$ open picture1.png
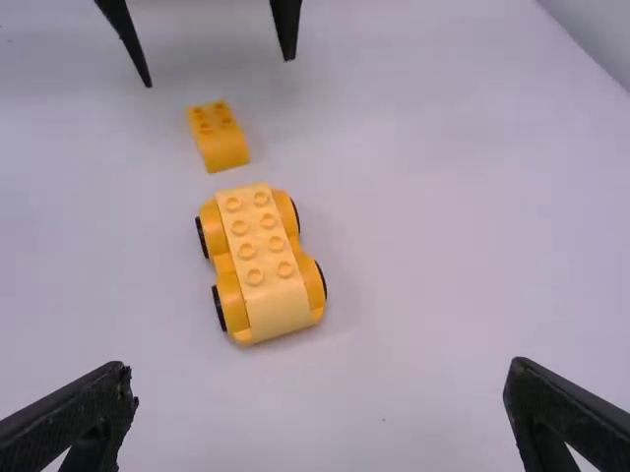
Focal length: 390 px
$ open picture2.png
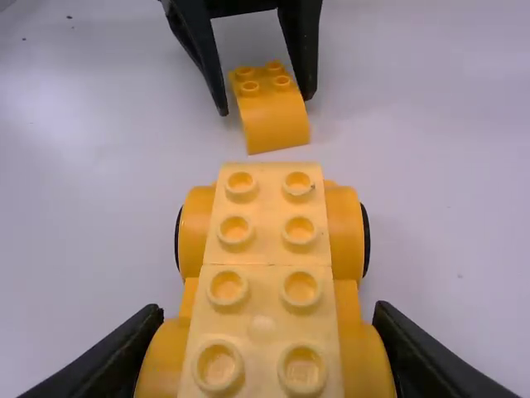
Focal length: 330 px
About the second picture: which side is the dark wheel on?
Right.
